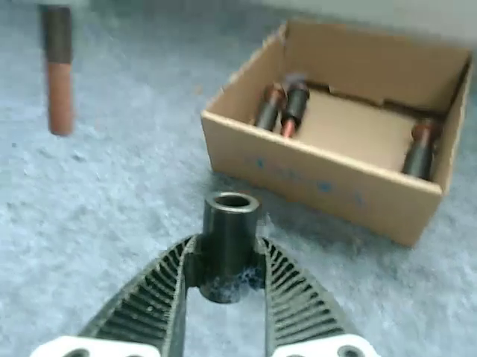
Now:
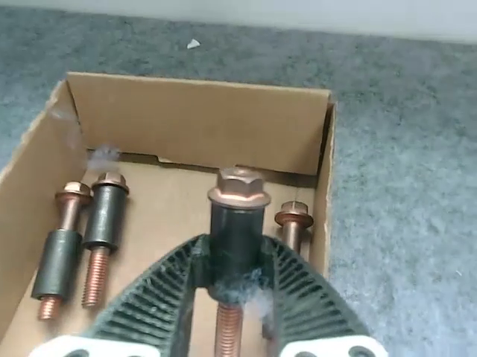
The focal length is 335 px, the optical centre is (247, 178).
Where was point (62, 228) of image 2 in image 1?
[269, 103]
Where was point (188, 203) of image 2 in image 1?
[346, 114]
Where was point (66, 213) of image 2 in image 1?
[270, 99]
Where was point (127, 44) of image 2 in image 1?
hidden
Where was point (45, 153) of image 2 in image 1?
[268, 61]
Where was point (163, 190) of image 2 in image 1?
[328, 105]
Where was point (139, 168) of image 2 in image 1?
[312, 92]
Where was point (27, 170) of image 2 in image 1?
[260, 64]
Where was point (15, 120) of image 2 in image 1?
[228, 58]
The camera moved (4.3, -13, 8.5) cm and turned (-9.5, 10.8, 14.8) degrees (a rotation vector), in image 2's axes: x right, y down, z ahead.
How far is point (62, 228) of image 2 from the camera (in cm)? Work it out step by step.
Match in image 1: (269, 103)
Lens distortion: small
With the camera's turn undone = (269, 103) rotated by (9.5, -10.8, -14.8) degrees = (177, 46)
Parallax in y = 46 − 228 = -182 px
Pixels from centre = 46 − 178 = -132 px
Depth = (focal length × move down − pixels from centre × move ahead) / parallax = (335 × (-13) − (-132) × 8.5) / (-182) = (-4355 − (-1122)) / (-182) = -3233 / (-182) = 17.8 cm
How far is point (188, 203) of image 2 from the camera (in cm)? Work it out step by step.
Match in image 1: (346, 114)
Lens distortion: small
With the camera's turn undone = (346, 114) rotated by (9.5, -10.8, -14.8) degrees = (257, 42)
Parallax in y = 42 − 203 = -161 px
Pixels from centre = 42 − 178 = -136 px
Depth = (focal length × move down − pixels from centre × move ahead) / parallax = (335 × (-13) − (-136) × 8.5) / (-161) = (-4355 − (-1156)) / (-161) = -3199 / (-161) = 19.9 cm
